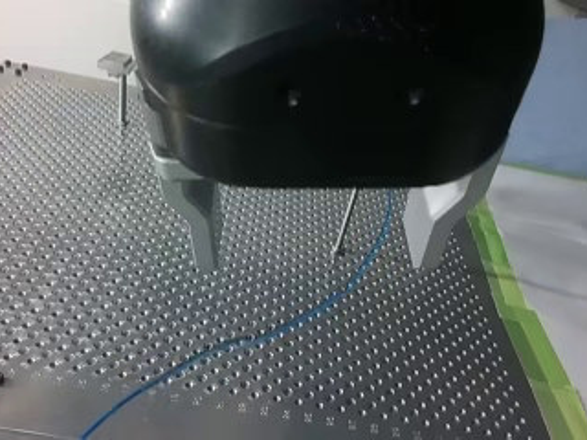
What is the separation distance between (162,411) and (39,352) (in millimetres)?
127

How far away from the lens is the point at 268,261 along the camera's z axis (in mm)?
670

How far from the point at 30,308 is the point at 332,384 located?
30.2 centimetres

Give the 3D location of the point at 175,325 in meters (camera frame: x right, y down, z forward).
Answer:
(-0.119, 0.106, 0.554)

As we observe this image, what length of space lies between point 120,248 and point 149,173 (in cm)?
17.7

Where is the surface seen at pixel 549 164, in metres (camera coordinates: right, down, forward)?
(0.515, -0.112, 1.153)

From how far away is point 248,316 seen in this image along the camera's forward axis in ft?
1.92

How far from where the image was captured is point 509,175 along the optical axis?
3.355 ft

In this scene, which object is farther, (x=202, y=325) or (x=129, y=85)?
(x=129, y=85)

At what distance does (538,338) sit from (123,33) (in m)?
1.18

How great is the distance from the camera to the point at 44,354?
49.3 cm

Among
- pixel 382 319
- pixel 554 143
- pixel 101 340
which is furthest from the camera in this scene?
pixel 554 143

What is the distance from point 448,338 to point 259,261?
9.12 inches

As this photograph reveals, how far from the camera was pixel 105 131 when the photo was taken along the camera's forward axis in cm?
85.8

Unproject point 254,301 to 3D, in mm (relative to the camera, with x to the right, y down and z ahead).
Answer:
(-43, 90, 606)

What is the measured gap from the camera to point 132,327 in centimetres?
54.0

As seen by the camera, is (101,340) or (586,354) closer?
(101,340)

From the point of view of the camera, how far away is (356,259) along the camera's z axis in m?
0.71

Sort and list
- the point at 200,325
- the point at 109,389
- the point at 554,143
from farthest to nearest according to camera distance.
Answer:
the point at 554,143 > the point at 200,325 > the point at 109,389

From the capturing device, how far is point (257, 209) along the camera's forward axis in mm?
760

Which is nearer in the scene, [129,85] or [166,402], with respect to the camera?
[166,402]

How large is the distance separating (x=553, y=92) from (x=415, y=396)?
95.4cm

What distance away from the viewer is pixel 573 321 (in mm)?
704
